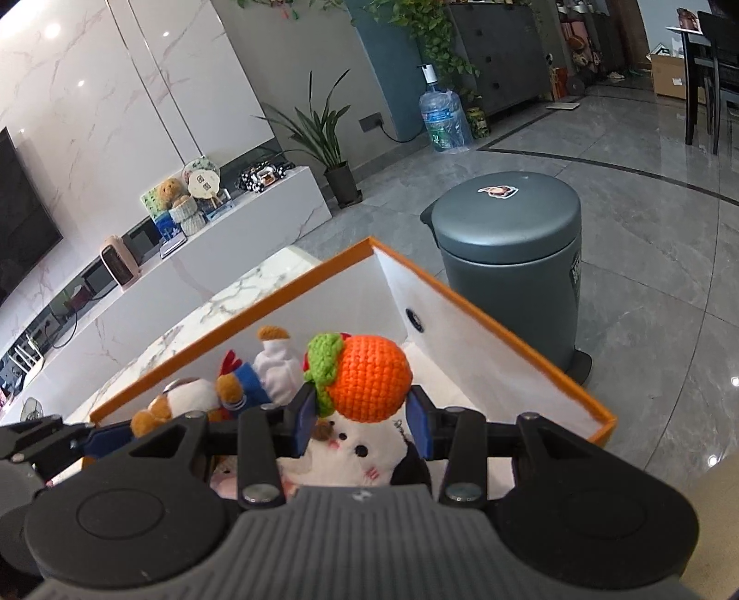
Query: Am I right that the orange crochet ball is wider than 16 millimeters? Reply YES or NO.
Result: YES
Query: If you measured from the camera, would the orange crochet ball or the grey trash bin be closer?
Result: the orange crochet ball
